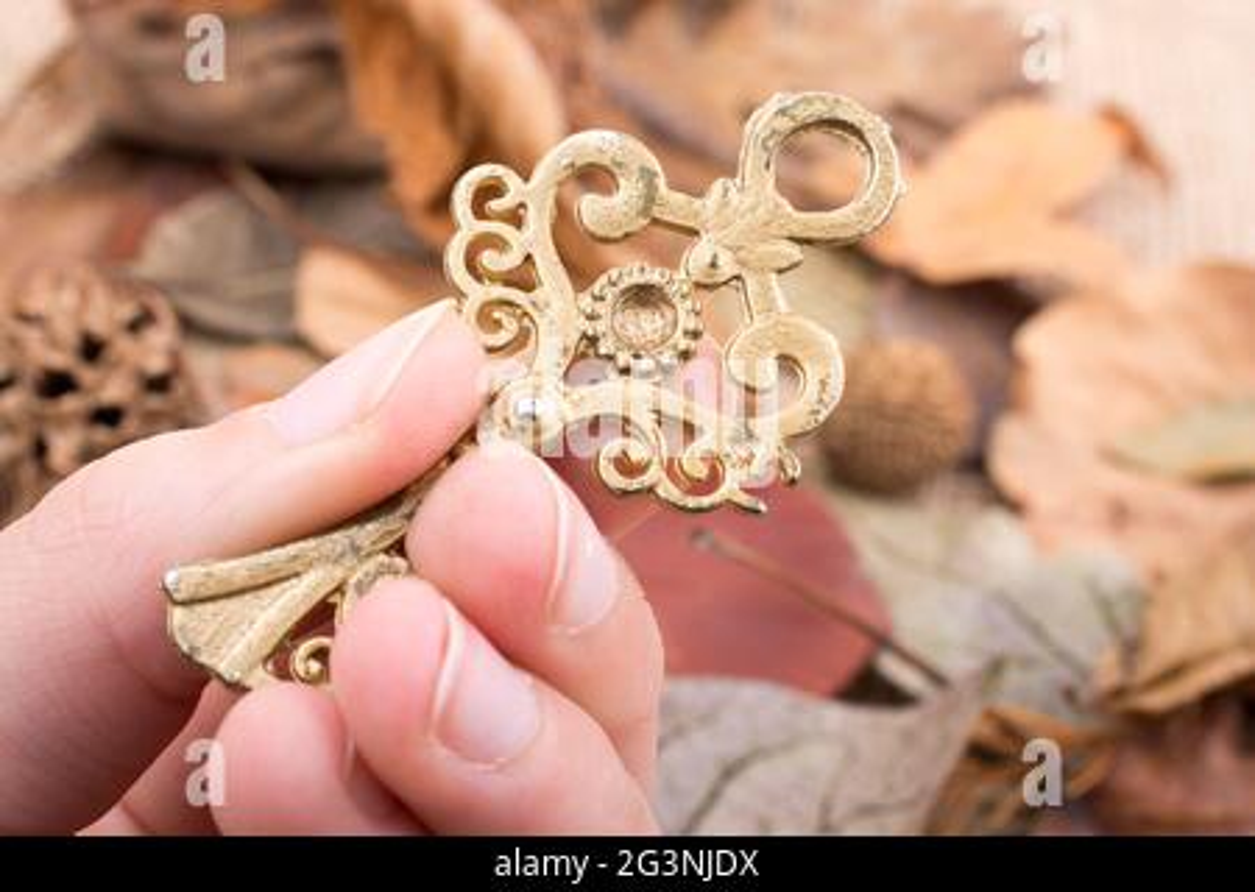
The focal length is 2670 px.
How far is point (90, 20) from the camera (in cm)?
41.6
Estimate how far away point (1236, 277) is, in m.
0.41
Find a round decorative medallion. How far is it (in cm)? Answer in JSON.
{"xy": [642, 319], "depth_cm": 26.0}
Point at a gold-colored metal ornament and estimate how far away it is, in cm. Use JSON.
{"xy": [567, 333], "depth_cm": 25.7}
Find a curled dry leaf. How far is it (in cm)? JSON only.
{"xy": [804, 759], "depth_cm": 32.3}
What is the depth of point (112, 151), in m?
0.43
